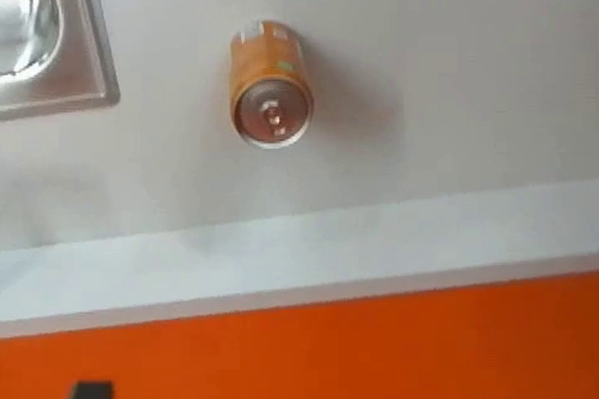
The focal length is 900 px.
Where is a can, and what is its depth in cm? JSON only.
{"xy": [271, 89], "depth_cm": 62.4}
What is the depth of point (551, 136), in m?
0.737
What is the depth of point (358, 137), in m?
0.742
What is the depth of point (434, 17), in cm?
67.7
